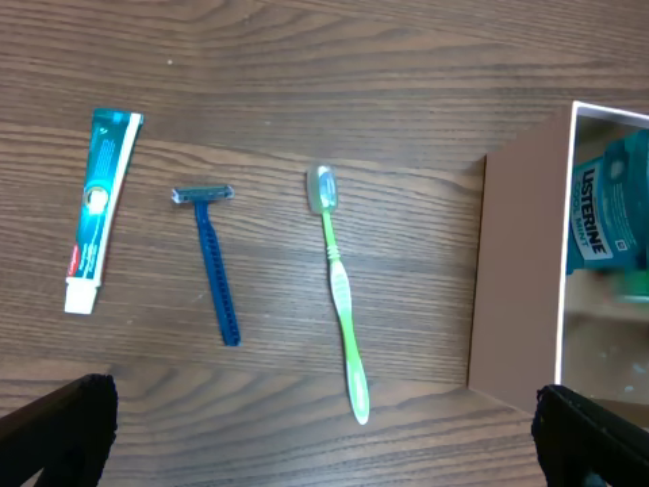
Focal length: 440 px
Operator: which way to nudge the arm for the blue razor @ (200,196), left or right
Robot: left
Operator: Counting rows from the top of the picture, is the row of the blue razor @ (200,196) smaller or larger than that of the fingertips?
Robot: smaller
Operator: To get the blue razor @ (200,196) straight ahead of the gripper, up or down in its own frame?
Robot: down
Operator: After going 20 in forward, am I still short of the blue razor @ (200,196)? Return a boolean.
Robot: false
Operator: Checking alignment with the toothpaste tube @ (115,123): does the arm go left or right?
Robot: left
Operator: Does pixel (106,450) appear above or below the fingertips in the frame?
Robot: below
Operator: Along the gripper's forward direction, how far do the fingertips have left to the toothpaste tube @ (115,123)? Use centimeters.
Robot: 24.4
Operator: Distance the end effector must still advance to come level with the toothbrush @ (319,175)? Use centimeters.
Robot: 23.2
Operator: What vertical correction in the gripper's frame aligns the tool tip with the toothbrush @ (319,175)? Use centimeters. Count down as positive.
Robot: 2.1
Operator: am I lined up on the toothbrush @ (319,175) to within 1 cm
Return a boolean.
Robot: false
